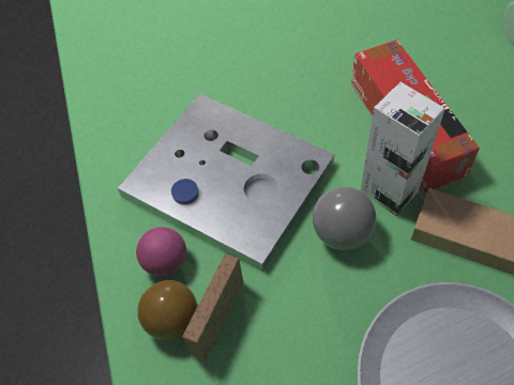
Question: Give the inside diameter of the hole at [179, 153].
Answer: about 1 centimetre

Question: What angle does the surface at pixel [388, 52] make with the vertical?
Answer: about 90 deg

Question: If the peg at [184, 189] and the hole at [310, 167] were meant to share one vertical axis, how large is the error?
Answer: about 14 centimetres

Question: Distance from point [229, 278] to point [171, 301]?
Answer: about 6 centimetres

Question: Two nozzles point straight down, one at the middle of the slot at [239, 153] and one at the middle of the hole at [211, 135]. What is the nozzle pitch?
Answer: about 4 centimetres

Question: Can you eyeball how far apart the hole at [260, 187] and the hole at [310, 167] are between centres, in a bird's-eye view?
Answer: about 6 centimetres

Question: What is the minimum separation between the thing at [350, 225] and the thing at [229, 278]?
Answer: about 9 centimetres

